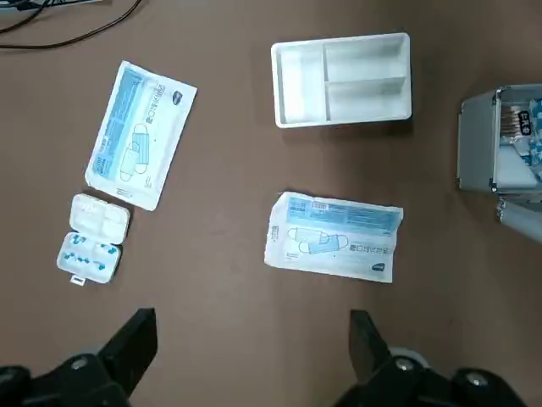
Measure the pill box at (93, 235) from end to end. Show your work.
Real span: about 17.5 cm
Edges: (81, 285), (103, 201)
Span in pixels = sqrt((103 - 81)^2 + (285 - 201)^2) = 87 px
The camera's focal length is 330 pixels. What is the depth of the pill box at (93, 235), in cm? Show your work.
Depth = focal length * real span / span in pixels = 330 * 17.5 / 87 = 66.4 cm
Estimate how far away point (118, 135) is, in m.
0.610
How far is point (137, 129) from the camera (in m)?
0.609
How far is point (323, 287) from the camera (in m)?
0.638
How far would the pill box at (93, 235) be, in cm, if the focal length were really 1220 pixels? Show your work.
Depth = focal length * real span / span in pixels = 1220 * 17.5 / 87 = 245.4 cm
